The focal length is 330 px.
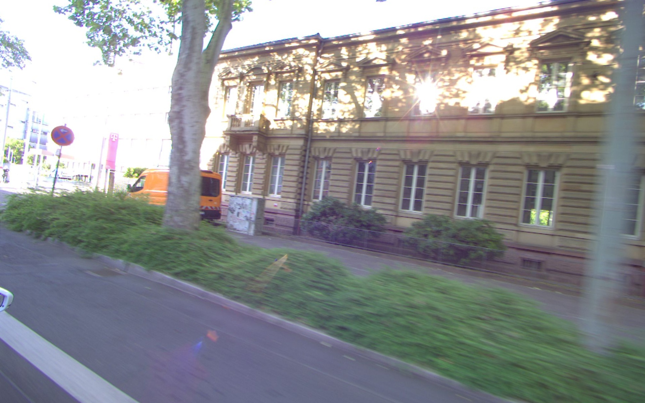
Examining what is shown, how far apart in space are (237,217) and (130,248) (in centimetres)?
836

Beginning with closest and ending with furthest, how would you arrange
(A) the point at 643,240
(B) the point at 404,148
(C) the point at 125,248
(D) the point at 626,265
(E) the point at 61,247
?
(D) the point at 626,265
(C) the point at 125,248
(E) the point at 61,247
(A) the point at 643,240
(B) the point at 404,148

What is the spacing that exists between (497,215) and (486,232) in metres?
2.67

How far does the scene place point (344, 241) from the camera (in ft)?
46.9

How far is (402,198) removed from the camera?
52.2 ft

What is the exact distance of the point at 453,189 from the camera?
1437cm

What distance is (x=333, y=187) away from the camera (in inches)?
680

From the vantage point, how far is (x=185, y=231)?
21.5 feet

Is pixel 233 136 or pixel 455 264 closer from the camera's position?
pixel 455 264

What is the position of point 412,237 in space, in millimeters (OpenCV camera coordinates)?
(3355, 976, 12533)

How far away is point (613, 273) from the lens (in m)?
3.23

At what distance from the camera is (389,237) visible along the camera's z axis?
1559 cm

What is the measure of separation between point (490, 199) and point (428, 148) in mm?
3432

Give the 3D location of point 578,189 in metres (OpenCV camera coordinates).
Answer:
(9.38, -0.75, 12.23)

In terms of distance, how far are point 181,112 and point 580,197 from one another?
13.6m

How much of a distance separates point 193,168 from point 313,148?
38.4 feet

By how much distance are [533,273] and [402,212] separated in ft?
18.9

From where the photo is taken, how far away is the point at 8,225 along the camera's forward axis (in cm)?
891

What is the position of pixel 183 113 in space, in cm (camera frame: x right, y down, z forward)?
(-291, -192, 684)

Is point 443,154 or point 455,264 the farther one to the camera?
point 443,154

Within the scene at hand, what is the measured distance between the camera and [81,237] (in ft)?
23.4

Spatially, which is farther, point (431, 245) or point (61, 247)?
point (431, 245)

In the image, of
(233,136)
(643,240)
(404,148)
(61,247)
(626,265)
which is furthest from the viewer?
(233,136)
